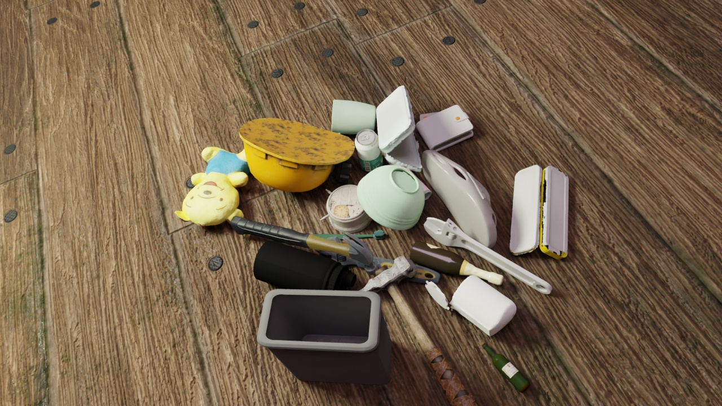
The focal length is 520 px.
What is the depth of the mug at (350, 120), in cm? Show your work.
Opposite edges: (331, 117), (376, 117)
Physical span ≈ 10.9 cm
Span in the image = 376 − 331 = 45 px
Depth = focal length × physical span / span in the image = 520 × 10.9 / 45 = 126.0 cm
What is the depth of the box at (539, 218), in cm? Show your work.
Opposite edges: (552, 166), (545, 254)
Physical span ≈ 18.2 cm
Span in the image = √((552 − 545)² + (254 − 166)²) = 88 px
Depth = focal length × physical span / span in the image = 520 × 18.2 / 88 = 107.5 cm
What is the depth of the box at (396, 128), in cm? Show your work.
Opposite edges: (399, 86), (414, 171)
Physical span ≈ 19.7 cm
Span in the image = √((414 − 399)² + (171 − 86)²) = 86 px
Depth = focal length × physical span / span in the image = 520 × 19.7 / 86 = 119.1 cm
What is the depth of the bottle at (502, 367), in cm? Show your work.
Opposite edges: (482, 343), (526, 389)
Physical span ≈ 11.3 cm
Span in the image = √((526 − 482)² + (389 − 343)²) = 64 px
Depth = focal length × physical span / span in the image = 520 × 11.3 / 64 = 91.8 cm
